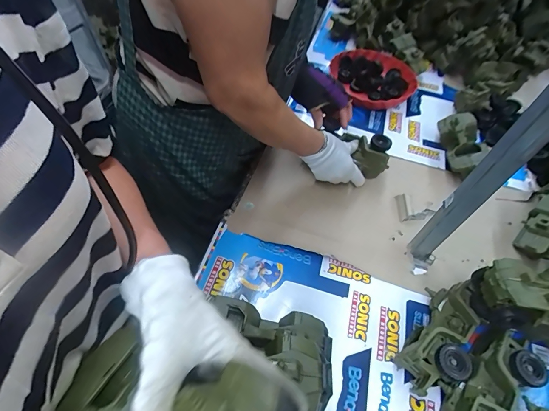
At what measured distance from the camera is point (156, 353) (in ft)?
0.755

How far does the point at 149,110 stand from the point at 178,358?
0.391 metres

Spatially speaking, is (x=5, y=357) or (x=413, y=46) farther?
(x=413, y=46)

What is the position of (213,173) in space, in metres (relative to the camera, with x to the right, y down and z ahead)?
(-0.119, -0.062, 0.614)

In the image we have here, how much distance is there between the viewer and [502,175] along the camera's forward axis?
420mm

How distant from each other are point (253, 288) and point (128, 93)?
37.1 centimetres

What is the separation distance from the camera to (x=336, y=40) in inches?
40.51

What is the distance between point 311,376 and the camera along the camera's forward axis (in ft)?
1.111

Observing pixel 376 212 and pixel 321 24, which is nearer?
pixel 376 212

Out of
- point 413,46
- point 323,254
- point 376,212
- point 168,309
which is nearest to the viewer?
point 168,309

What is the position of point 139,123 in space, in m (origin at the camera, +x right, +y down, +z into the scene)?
(-0.222, -0.134, 0.521)

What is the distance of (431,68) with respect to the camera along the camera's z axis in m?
1.003

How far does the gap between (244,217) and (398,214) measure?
317 mm

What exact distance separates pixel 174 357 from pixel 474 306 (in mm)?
451

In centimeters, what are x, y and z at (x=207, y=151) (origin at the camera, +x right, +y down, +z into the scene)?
(-11.9, -9.5, 56.1)

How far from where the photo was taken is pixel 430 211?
0.670m

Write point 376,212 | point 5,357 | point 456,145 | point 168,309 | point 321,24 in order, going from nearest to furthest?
1. point 5,357
2. point 168,309
3. point 376,212
4. point 456,145
5. point 321,24

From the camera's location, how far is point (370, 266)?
1.898 feet

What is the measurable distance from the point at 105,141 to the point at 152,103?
0.184 meters

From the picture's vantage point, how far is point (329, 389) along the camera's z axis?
1.131 ft

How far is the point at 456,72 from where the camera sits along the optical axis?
0.963 m

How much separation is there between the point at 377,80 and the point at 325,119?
0.337 meters

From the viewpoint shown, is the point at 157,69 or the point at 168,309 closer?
the point at 168,309
